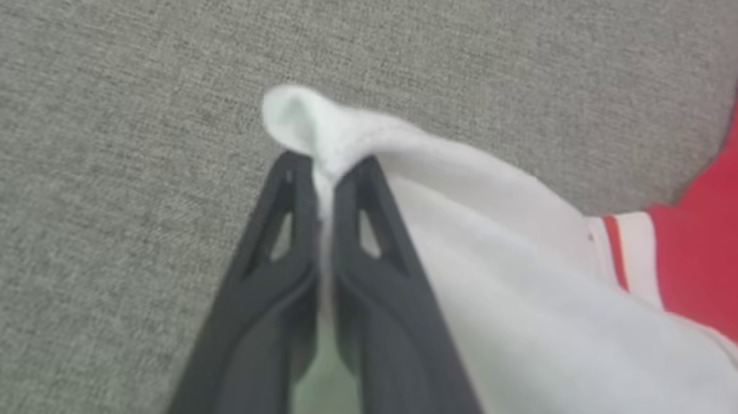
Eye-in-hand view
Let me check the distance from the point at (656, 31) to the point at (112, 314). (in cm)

20.0 cm

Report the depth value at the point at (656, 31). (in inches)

9.5 in

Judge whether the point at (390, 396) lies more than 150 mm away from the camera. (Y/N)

N

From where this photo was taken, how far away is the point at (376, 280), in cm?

8.0 cm

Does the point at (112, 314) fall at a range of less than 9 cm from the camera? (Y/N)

N

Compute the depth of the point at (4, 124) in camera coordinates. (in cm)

15.8 cm

